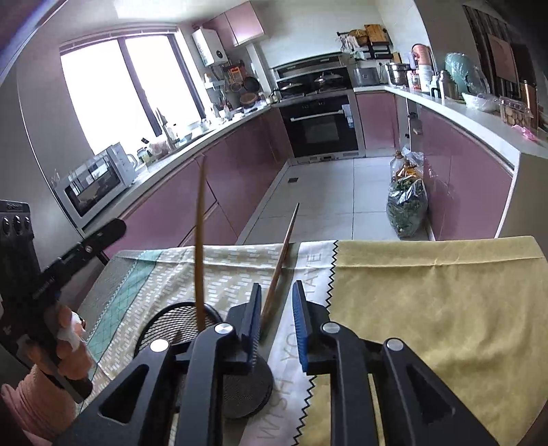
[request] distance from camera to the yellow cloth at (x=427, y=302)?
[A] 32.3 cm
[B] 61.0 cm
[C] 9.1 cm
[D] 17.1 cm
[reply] D
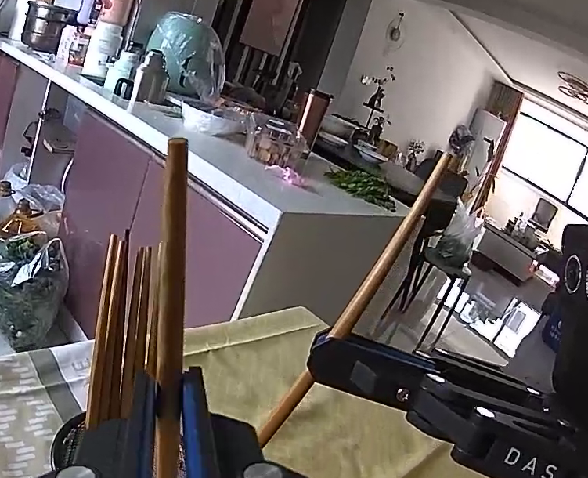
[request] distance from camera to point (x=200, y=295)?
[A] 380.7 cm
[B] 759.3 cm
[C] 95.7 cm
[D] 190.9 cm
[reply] C
